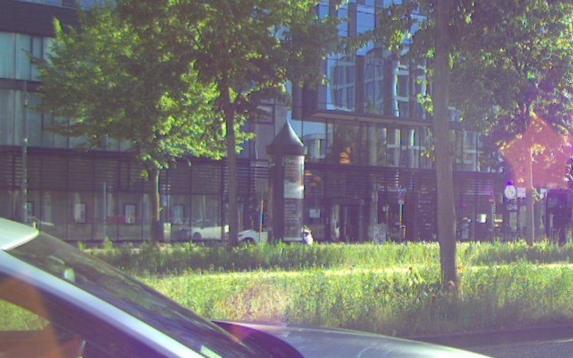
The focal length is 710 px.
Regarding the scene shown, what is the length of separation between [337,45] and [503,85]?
13142 millimetres

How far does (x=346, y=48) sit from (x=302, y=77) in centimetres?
1215

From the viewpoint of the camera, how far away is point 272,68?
19.7 meters

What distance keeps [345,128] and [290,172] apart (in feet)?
109

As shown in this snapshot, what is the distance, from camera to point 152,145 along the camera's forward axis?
96.6ft

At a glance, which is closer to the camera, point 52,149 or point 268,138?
point 268,138

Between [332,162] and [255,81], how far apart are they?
2645 centimetres

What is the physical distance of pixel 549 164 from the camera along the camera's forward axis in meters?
37.4

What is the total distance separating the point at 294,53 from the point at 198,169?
26585 mm

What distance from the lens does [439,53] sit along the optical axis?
8910mm

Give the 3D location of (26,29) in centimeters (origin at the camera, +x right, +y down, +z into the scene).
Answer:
(-1357, -767, 4248)

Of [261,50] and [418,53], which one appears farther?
[261,50]

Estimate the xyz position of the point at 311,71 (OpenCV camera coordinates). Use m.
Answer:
(0.78, -2.97, 20.97)

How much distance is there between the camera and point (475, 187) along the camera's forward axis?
59411 millimetres

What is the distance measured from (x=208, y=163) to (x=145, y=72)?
2727cm

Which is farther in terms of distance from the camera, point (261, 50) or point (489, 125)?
point (489, 125)

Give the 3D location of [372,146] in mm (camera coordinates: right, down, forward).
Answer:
(5938, -2189, 49135)

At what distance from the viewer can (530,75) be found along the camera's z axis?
21703mm

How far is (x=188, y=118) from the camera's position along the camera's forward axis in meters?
28.6

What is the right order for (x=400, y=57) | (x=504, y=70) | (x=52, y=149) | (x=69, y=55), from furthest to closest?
(x=52, y=149) > (x=69, y=55) > (x=504, y=70) > (x=400, y=57)

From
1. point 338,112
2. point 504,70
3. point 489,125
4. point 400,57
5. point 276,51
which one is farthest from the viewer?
point 338,112

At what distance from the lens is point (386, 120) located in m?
50.8

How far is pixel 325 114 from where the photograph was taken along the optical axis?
49.6 meters
